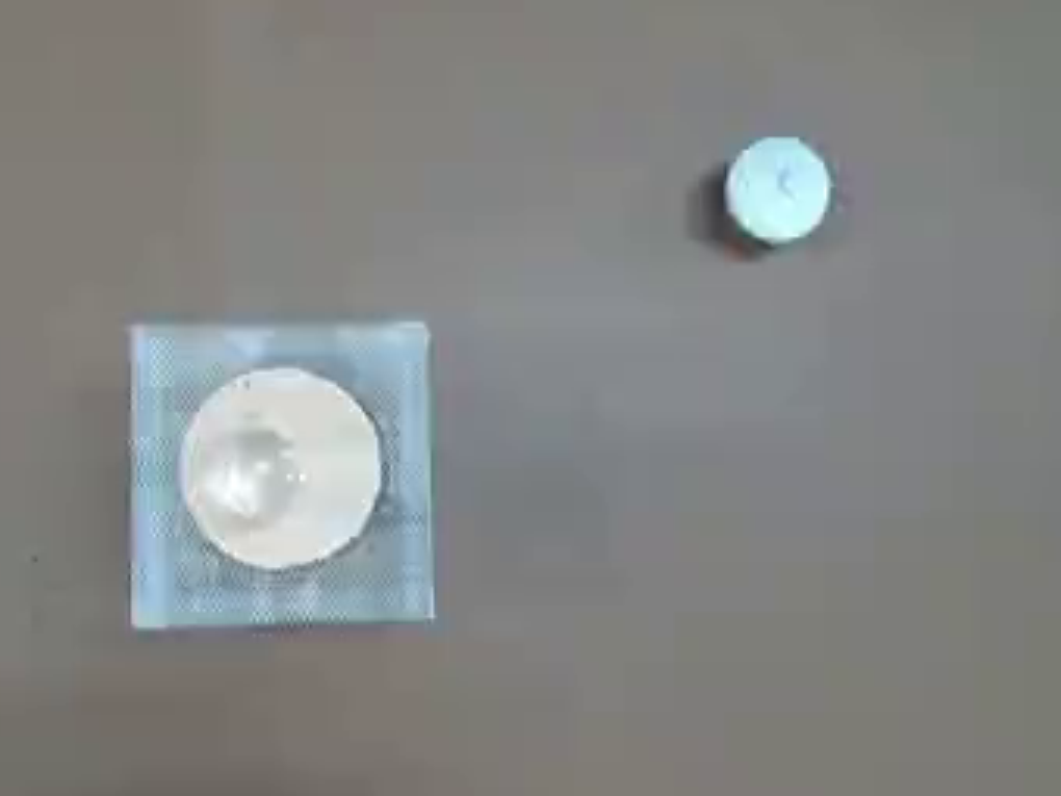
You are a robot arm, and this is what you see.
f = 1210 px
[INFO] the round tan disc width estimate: 81 mm
